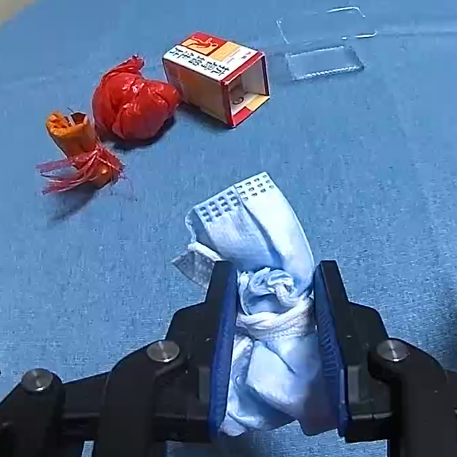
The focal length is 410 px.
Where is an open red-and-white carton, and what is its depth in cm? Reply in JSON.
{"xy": [218, 76], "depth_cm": 31.3}
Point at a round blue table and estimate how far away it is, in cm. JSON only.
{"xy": [406, 123], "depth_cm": 32.3}
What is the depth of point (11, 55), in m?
0.493
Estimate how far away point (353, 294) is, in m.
0.236
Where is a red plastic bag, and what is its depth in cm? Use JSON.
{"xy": [134, 107], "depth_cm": 31.3}
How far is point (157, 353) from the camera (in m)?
0.077
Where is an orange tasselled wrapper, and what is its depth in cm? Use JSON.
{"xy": [77, 150], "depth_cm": 27.8}
